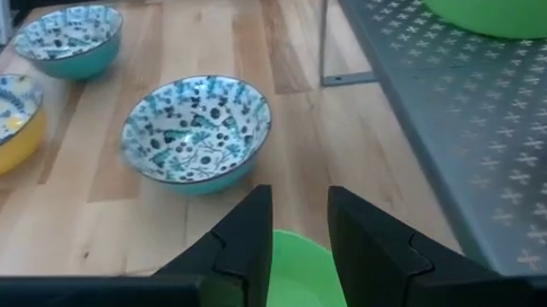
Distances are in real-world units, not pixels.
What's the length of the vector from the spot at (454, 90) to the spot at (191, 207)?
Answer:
Approximately 214 millimeters
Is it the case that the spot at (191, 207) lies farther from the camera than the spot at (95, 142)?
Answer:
No
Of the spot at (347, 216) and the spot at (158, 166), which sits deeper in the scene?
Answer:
The spot at (158, 166)
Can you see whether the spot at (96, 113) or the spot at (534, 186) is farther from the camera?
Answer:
The spot at (96, 113)
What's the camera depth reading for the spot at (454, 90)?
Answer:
Approximately 178 millimeters
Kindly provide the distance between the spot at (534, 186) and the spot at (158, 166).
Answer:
Approximately 258 millimeters
